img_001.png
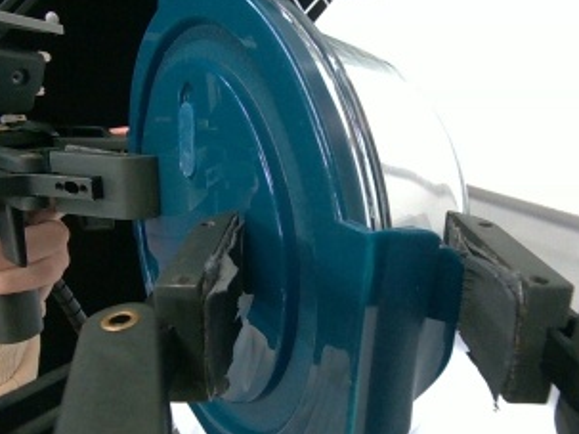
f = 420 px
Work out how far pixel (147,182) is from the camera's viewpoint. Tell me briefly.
Estimated at 15.9 centimetres.
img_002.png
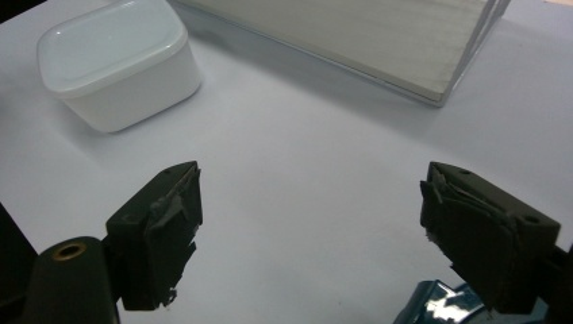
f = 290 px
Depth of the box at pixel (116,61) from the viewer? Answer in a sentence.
That's 24.1 centimetres.
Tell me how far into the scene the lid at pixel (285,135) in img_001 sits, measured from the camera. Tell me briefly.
Around 8.0 centimetres.
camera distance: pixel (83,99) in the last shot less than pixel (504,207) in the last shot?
No
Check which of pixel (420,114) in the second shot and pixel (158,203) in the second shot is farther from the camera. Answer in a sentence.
It's pixel (420,114) in the second shot.
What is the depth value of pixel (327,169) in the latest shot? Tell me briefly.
Maybe 23.8 centimetres.
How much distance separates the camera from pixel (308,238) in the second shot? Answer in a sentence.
It's roughly 21.0 centimetres from the lens.
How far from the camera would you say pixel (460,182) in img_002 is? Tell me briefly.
Somewhere near 8.0 centimetres.
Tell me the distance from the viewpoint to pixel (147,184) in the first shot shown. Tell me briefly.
16.0 centimetres.
